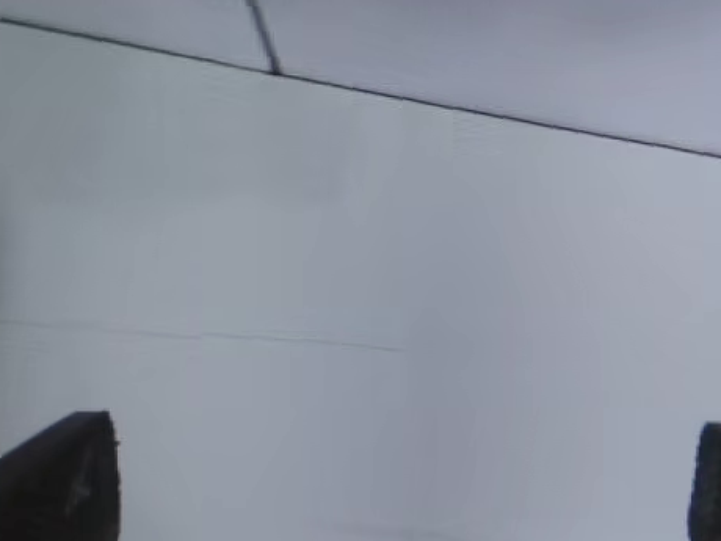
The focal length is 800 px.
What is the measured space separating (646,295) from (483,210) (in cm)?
7.4

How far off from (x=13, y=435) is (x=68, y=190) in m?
0.096

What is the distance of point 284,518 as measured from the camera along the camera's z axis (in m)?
0.311

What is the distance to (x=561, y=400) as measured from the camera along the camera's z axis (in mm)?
314

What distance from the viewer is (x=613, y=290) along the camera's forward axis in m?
0.320

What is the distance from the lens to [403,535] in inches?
12.15

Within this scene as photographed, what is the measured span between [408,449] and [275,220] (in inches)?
4.14

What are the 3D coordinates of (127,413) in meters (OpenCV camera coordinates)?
(-0.089, 0.055, 0.317)

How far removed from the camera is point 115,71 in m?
0.336

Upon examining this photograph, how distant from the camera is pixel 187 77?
1.100ft

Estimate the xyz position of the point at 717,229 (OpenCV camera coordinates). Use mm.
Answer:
(146, -17, 323)

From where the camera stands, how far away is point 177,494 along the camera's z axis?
1.025 feet

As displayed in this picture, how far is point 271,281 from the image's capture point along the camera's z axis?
32.3 centimetres

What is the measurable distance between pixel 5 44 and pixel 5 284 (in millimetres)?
98

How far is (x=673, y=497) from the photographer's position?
12.16 inches

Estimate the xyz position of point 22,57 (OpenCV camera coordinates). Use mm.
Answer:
(-136, -87, 337)

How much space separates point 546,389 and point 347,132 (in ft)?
0.432

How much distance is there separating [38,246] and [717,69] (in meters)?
0.262
